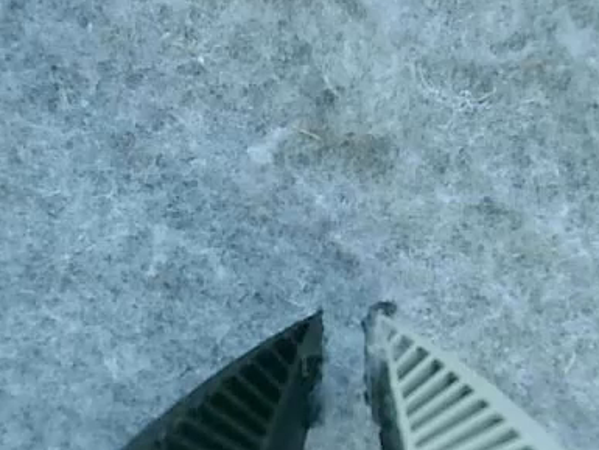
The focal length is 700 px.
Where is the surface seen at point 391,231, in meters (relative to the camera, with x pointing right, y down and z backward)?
(0.017, 0.001, -0.133)

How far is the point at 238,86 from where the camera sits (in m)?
0.14

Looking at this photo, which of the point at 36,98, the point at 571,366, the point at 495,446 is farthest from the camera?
the point at 36,98

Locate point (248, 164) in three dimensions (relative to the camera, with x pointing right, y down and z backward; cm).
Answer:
(-1.0, -1.2, -13.8)

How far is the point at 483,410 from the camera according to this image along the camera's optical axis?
99mm

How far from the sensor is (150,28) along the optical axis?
0.14 m

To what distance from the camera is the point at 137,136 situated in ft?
0.47

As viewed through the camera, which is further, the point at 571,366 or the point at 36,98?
the point at 36,98

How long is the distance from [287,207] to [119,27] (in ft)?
0.17

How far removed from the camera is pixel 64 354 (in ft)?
0.47

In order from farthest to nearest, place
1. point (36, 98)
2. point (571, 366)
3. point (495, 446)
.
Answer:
point (36, 98) → point (571, 366) → point (495, 446)

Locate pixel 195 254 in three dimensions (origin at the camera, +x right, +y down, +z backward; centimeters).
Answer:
(-2.0, 0.6, -13.9)

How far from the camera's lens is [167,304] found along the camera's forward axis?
0.14 meters

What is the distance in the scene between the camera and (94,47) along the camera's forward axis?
14.6 centimetres

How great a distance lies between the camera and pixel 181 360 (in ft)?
0.45

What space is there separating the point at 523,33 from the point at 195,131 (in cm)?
6.6

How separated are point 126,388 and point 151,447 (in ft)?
0.15

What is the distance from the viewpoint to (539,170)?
12.9 centimetres

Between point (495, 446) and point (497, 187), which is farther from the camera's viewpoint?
point (497, 187)

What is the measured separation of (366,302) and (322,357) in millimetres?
14

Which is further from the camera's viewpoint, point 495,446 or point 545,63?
point 545,63

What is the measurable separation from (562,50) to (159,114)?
79 millimetres

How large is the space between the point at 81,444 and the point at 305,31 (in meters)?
0.09
